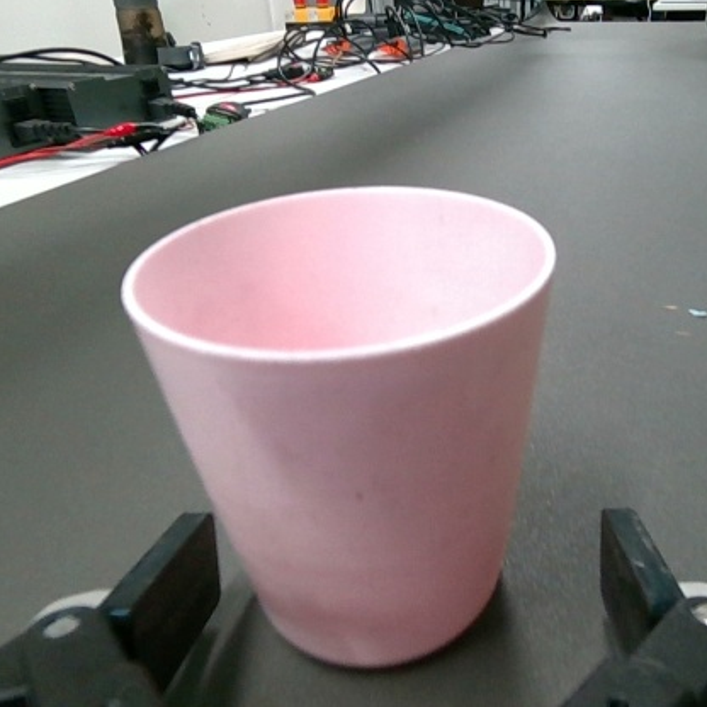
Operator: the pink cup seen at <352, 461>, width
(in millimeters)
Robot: Close to 65 mm.
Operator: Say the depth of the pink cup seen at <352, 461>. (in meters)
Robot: Somewhere near 0.099 m.
